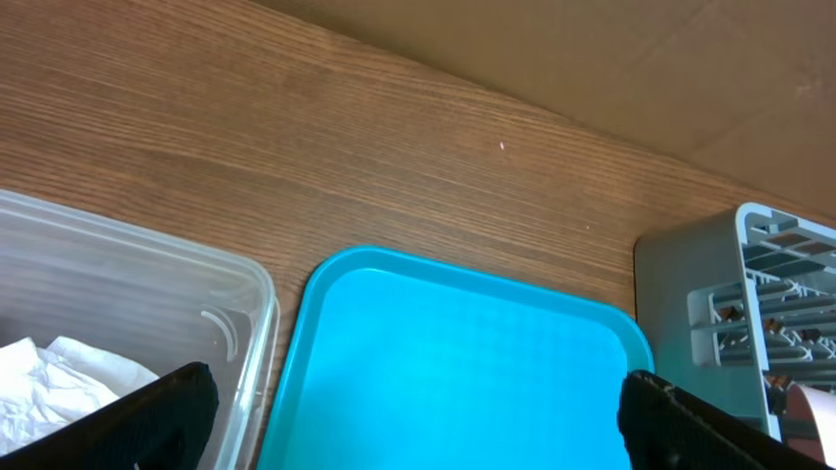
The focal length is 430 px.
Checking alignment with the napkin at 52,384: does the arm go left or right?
left
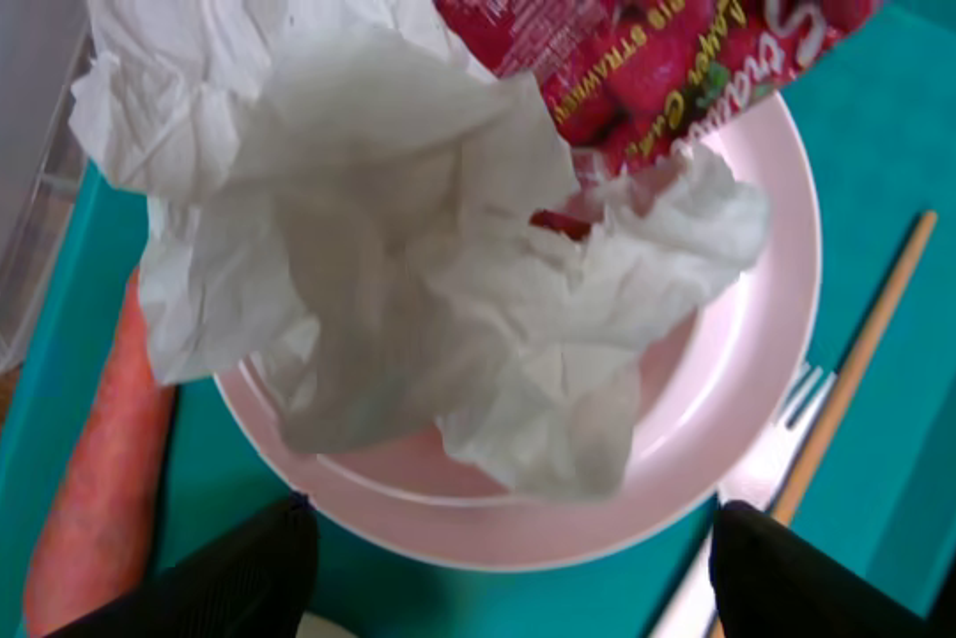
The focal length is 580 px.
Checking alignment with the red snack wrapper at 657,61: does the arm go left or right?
right
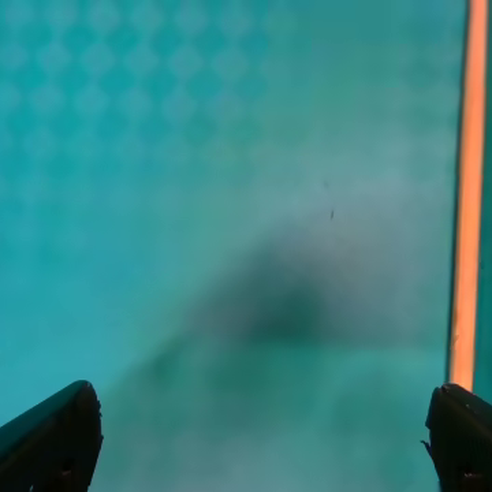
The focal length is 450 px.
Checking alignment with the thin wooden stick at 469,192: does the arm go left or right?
right
